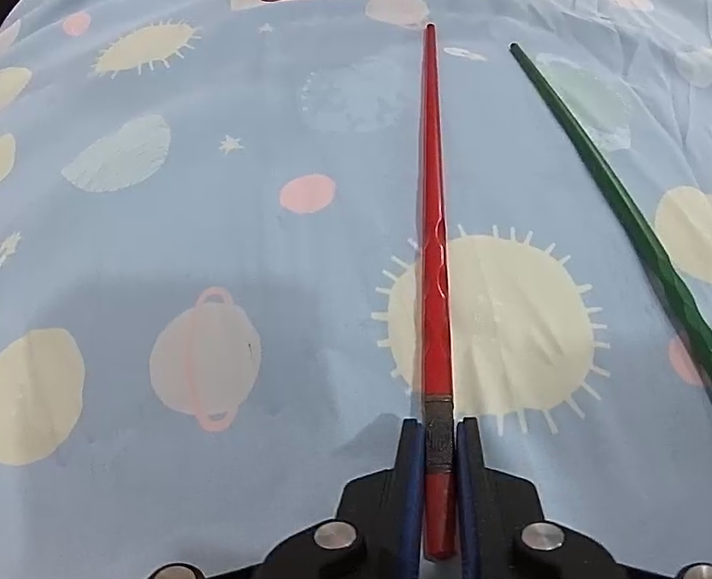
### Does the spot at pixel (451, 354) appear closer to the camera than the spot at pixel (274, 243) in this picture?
yes

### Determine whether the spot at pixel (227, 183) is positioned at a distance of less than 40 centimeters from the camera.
yes

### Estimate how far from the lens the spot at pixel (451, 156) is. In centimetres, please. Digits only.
18.7

